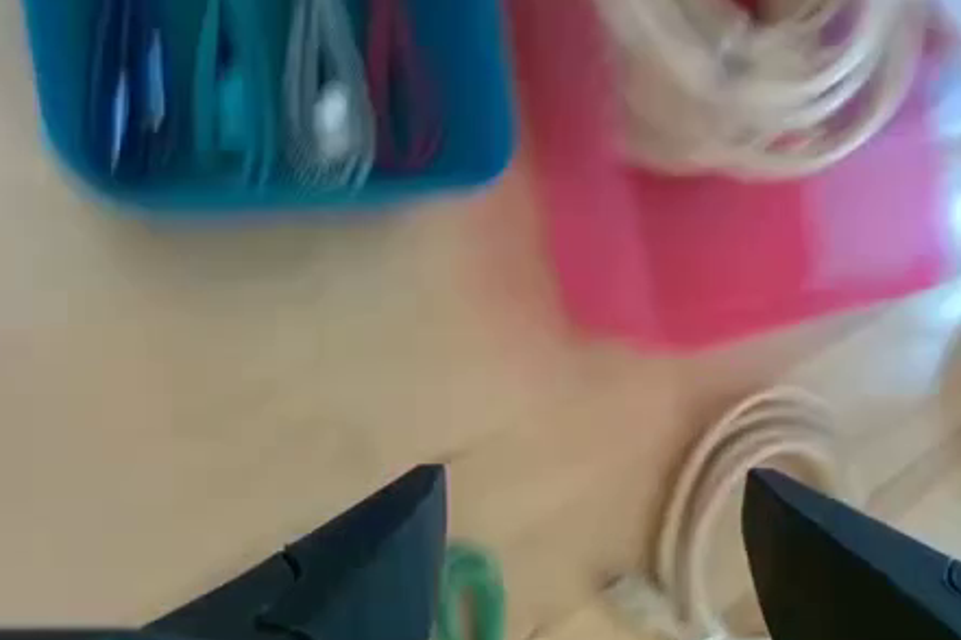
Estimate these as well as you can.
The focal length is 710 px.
Operator: With sorted(objs, key=lambda o: o.x), would the teal bin seen at (64, 33) appear after or before a detection at the image's centre column?
Robot: before
Operator: With x increasing rightward, is the step dx from the image centre to the teal bin seen at (64, 33) positive?
Robot: no
Operator: If you push the pink tray seen at (702, 260) toward the centre of the photo, on which side of it are you, right or left?
Robot: right
